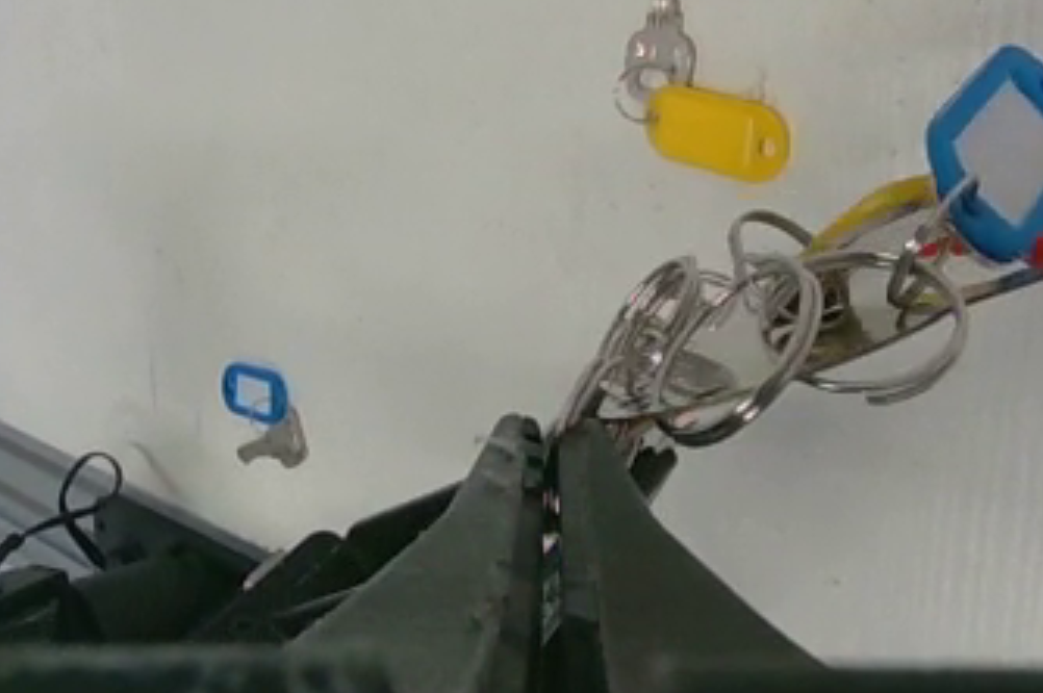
Measuring horizontal pixel position from the image's left edge, is the yellow tag near (704, 129) farther from that edge than the blue tag near (254, 388)? yes
Should I advise someone starting from the blue tag near (254, 388) to search to the right in the image for the yellow tag near (704, 129)? yes
